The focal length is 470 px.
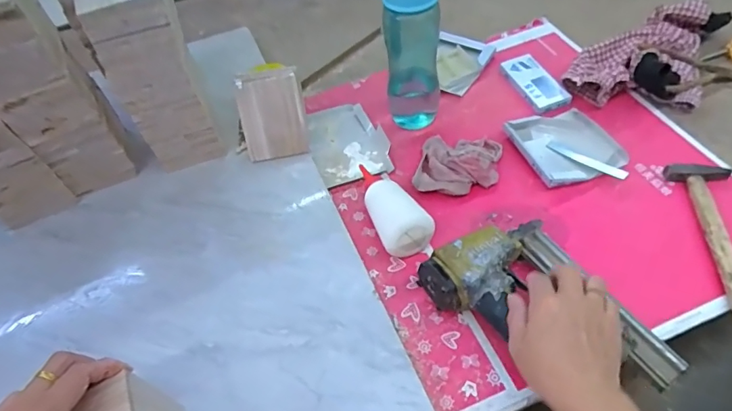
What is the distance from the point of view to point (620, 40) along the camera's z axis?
75.5cm

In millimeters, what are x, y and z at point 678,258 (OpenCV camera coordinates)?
(368, 62, 547)

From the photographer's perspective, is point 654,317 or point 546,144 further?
point 546,144

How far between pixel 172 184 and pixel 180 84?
0.149m

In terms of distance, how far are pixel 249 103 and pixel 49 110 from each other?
0.240 m

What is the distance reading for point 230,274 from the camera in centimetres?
58.2

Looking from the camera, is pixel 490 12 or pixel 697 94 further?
pixel 490 12

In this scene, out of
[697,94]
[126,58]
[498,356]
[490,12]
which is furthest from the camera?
[490,12]

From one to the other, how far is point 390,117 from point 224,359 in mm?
447

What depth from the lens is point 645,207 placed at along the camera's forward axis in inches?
23.48

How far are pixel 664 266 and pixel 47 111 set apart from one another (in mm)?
754

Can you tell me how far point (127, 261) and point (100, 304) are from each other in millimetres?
60

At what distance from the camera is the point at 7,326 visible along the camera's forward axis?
57.0 cm

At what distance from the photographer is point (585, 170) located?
631mm

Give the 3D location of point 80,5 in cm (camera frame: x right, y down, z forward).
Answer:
(-31.1, -21.8, 50.6)

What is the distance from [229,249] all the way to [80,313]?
0.185 m

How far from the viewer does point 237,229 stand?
24.06 inches

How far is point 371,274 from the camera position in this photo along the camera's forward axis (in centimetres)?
56.9

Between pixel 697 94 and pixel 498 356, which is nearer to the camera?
pixel 498 356

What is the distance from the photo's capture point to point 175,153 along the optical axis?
2.192 feet

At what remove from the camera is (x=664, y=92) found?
0.686 metres

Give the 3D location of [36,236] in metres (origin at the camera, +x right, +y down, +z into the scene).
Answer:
(-0.462, 0.043, 0.652)

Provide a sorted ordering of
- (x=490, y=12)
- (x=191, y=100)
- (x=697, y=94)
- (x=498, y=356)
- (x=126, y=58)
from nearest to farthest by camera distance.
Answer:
(x=498, y=356), (x=126, y=58), (x=191, y=100), (x=697, y=94), (x=490, y=12)
